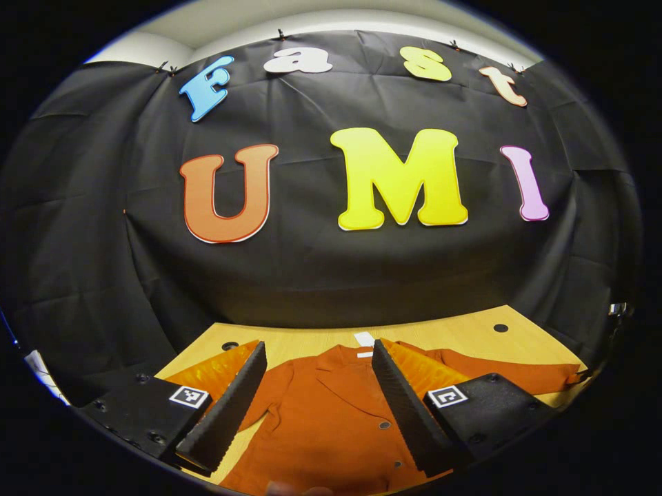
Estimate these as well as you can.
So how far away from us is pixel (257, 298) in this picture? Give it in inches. Roughly 25.5 in from the viewpoint.
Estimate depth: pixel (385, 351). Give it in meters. Around 0.124 m.
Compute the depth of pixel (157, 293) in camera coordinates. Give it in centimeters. 64.6 cm or so.
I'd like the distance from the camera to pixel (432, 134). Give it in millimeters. Approximately 522 mm.
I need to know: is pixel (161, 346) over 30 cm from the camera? Yes
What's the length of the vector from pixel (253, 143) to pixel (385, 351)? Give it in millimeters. Roughly 683 mm.
